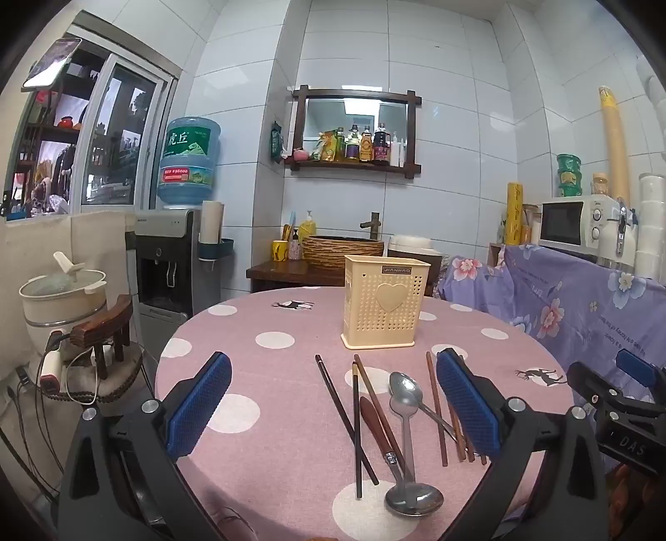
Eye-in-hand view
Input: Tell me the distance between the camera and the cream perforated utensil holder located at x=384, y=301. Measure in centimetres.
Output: 41.6 cm.
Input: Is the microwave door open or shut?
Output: Shut
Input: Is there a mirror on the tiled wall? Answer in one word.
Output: Yes
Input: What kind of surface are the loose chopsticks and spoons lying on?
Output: A pink tablecloth with white dots
